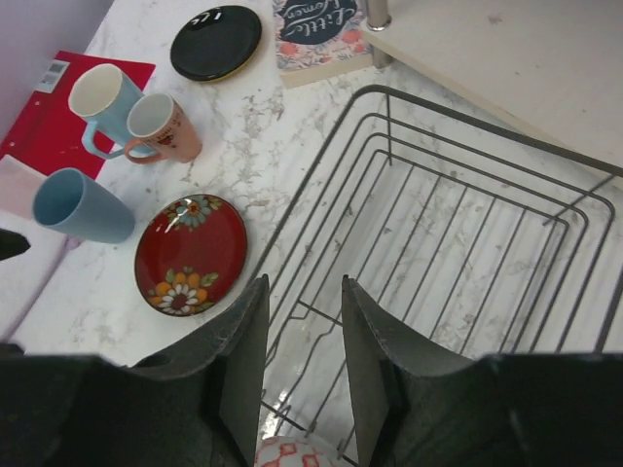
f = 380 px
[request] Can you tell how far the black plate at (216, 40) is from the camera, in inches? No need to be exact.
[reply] The distance from the camera to the black plate at (216, 40) is 23 inches.
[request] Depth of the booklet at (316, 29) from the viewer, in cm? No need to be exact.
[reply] From the lens, the booklet at (316, 29) is about 54 centimeters away.
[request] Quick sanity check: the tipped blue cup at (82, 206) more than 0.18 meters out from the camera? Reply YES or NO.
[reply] YES
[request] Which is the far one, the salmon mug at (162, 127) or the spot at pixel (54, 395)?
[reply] Depth comparison of the salmon mug at (162, 127) and the spot at pixel (54, 395): the farther is the salmon mug at (162, 127).
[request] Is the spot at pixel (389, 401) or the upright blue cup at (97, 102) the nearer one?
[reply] When the spot at pixel (389, 401) and the upright blue cup at (97, 102) are compared by distance to the camera, the closer is the spot at pixel (389, 401).
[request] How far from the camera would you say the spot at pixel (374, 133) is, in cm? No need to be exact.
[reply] The spot at pixel (374, 133) is at a depth of 48 centimeters.
